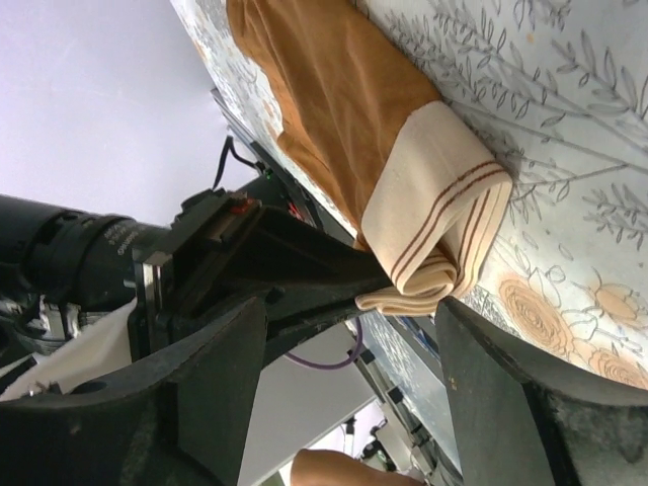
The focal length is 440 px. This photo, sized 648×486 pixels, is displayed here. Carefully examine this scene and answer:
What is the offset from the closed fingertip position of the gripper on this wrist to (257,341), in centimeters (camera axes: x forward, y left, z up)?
(-1.7, 2.9, -0.9)

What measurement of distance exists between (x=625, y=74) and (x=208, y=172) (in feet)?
2.73

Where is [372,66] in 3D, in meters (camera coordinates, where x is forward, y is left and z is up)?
(0.156, -0.017, 0.063)

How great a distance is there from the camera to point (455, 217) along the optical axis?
0.478 feet

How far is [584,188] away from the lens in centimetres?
11.1

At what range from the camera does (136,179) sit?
803mm

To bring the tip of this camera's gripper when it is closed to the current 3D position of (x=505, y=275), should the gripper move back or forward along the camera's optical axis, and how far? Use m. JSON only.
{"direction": "forward", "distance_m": 0.030}

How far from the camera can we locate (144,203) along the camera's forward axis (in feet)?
2.73

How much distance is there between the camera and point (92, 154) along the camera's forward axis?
746 millimetres

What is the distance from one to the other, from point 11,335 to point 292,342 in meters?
0.14

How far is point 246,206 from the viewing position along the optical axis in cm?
22.5

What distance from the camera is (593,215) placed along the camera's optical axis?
113mm

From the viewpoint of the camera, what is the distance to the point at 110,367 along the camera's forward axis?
14.9 centimetres

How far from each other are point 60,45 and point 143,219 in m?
0.31

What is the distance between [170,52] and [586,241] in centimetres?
74.4

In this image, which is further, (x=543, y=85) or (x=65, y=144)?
(x=65, y=144)

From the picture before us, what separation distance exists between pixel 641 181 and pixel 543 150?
1.12 inches

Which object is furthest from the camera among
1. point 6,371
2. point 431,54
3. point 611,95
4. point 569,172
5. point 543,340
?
point 6,371

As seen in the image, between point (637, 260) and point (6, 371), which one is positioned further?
point (6, 371)

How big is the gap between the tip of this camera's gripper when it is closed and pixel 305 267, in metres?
0.07

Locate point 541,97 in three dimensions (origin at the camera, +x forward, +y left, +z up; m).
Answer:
(0.107, -0.055, 0.037)

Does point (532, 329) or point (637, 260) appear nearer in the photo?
point (637, 260)

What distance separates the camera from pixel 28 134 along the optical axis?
2.263 feet

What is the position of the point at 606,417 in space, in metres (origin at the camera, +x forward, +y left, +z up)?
(0.046, -0.031, -0.019)

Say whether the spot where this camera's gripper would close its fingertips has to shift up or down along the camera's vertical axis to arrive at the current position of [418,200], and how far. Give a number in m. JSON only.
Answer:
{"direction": "up", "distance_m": 0.035}

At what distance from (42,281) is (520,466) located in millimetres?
191

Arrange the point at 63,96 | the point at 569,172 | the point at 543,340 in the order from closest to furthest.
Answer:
the point at 569,172, the point at 543,340, the point at 63,96
